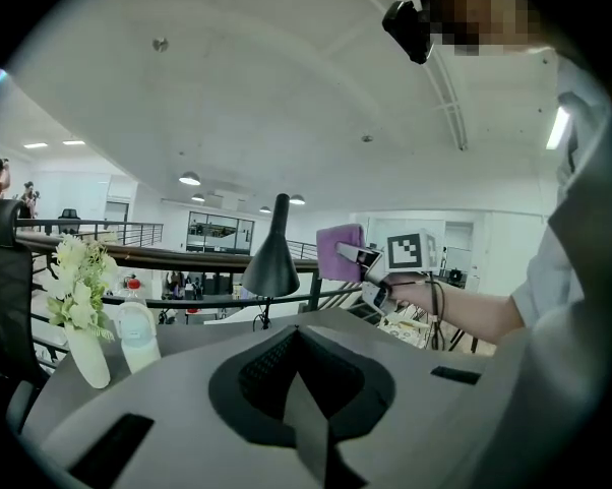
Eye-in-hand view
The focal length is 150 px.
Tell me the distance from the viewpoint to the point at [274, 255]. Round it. Depth: 36 centimetres.
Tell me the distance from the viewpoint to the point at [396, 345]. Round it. Depth: 56 centimetres.
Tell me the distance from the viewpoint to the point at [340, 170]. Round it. Depth: 444 centimetres.
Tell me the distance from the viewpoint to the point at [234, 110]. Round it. Depth: 221 centimetres.
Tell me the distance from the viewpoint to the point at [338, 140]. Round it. Depth: 317 centimetres.
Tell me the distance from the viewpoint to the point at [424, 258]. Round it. Depth: 20 centimetres.
